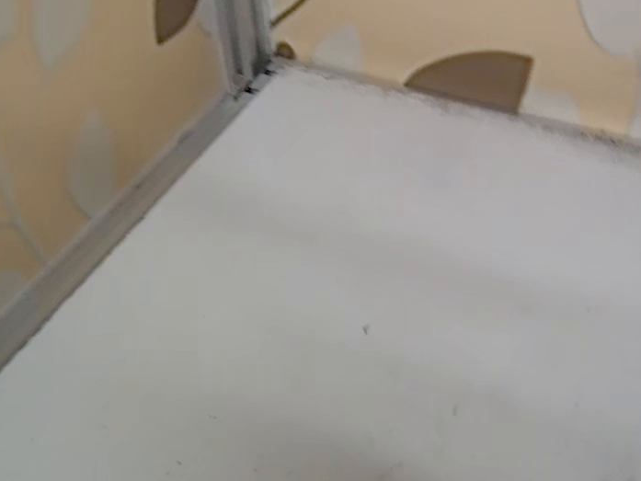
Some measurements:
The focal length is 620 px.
- the spot at (34, 162) z distance from camera: 408 mm
- less depth (the spot at (88, 8) vs the spot at (89, 468)): The spot at (89, 468)
- distance the spot at (493, 94) to the spot at (88, 8): 300 mm
